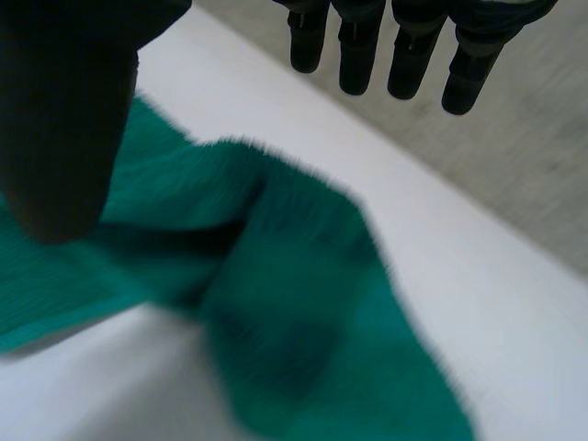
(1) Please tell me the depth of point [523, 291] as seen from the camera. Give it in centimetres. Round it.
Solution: 41 centimetres
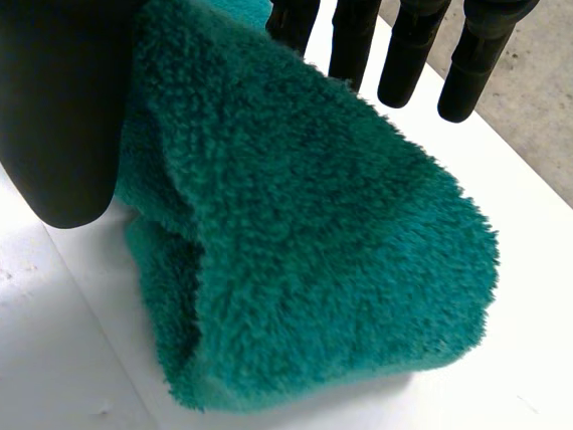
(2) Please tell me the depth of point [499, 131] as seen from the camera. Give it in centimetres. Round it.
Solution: 53 centimetres
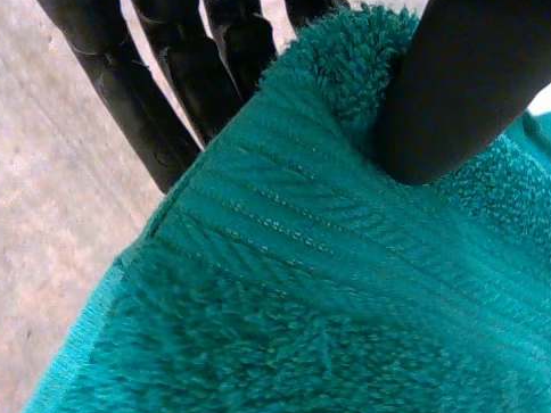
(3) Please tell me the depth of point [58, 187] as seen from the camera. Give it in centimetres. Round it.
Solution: 64 centimetres
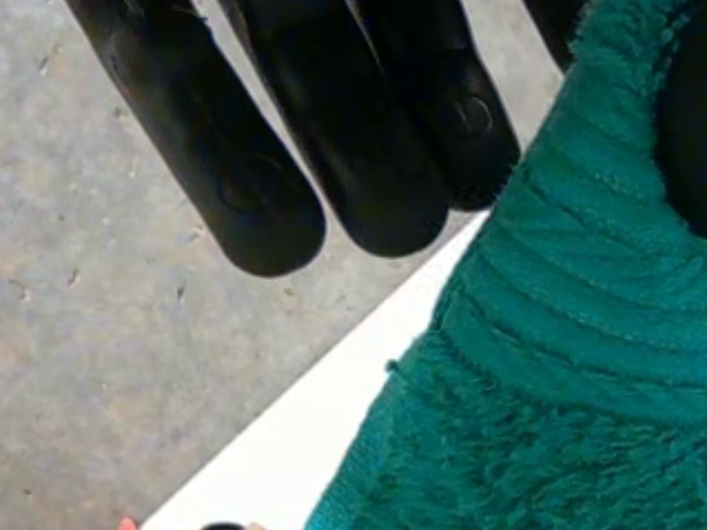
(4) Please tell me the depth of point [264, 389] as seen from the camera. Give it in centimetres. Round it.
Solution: 63 centimetres
